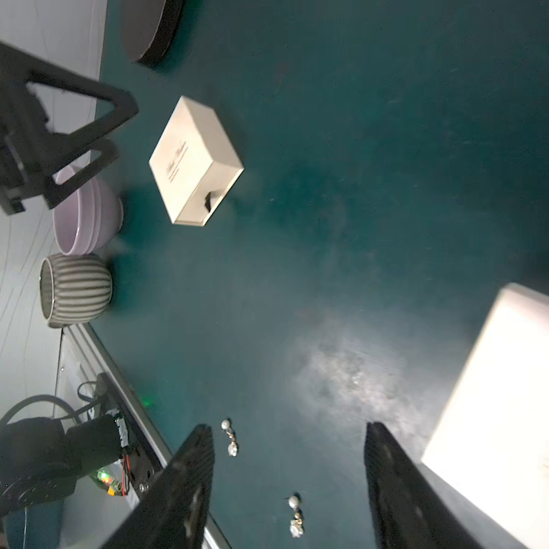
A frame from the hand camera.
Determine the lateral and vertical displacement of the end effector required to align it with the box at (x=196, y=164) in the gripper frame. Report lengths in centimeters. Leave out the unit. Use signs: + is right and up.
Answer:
(-7.5, 4.3)
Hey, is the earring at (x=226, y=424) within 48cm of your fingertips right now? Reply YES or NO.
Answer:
YES
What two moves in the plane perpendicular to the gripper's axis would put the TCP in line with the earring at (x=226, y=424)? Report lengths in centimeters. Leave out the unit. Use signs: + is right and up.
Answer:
(-5.1, -17.4)
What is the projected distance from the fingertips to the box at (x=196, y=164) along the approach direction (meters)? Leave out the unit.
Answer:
0.227
